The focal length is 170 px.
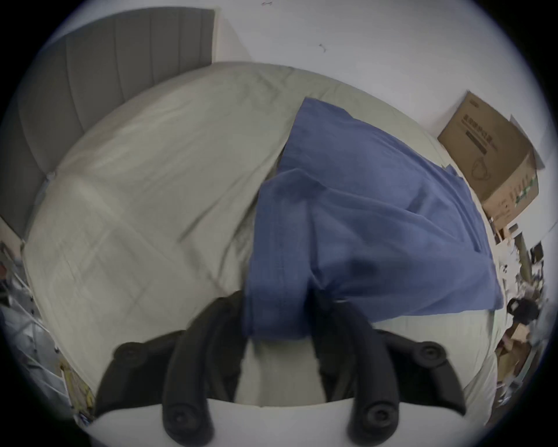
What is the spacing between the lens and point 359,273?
14.4cm

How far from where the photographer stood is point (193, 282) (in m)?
0.10

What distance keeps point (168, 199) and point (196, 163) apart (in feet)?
0.17

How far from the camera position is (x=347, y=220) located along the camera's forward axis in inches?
6.68

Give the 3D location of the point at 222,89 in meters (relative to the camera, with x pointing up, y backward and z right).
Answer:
(0.317, -0.291, -0.135)

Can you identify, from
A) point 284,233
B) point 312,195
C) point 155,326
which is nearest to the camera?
point 155,326

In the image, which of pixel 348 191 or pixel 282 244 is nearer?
pixel 282 244

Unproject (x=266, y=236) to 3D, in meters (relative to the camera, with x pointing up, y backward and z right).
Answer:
(-0.010, -0.137, -0.011)

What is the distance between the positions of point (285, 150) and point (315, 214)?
8.8 centimetres

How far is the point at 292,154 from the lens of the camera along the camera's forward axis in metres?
0.19

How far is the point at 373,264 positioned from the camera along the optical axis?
0.15 meters

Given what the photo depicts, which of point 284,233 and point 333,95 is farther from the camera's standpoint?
point 333,95

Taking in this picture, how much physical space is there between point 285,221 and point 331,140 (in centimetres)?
17.6

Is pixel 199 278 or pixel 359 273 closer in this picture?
pixel 199 278

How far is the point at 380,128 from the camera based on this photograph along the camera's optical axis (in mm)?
309

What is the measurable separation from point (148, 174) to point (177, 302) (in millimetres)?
143

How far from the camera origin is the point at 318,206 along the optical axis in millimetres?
171

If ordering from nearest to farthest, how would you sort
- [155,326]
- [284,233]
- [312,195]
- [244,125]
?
[155,326] → [284,233] → [312,195] → [244,125]

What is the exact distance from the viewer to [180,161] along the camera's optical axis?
0.16 meters

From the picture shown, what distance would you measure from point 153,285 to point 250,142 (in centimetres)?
18.3

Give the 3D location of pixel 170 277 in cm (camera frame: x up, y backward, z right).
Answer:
(-3.8, -10.0, -7.9)

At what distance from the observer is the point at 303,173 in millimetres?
177

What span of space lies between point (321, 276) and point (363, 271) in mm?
47
